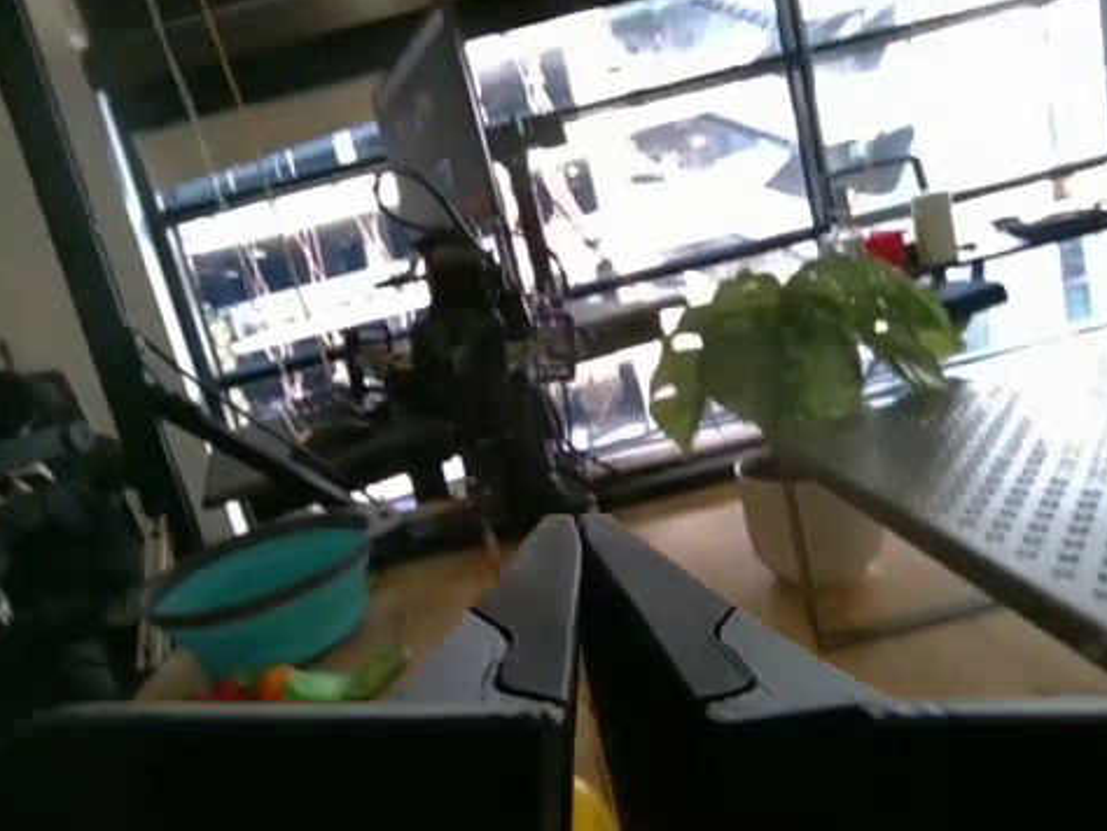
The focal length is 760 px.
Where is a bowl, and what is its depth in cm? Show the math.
Location: (258, 601)
Edge pixels: (166, 633), (365, 567)
Apparent size = sqrt((365 - 166)^2 + (633 - 567)^2) = 210 px
Physical size ≈ 15.3 cm
Distance from the camera = focal length * physical size / apparent size = 760 * 15.3 / 210 = 55.4 cm
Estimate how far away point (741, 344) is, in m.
0.460
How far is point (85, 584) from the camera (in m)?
0.828
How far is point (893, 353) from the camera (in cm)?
43.7
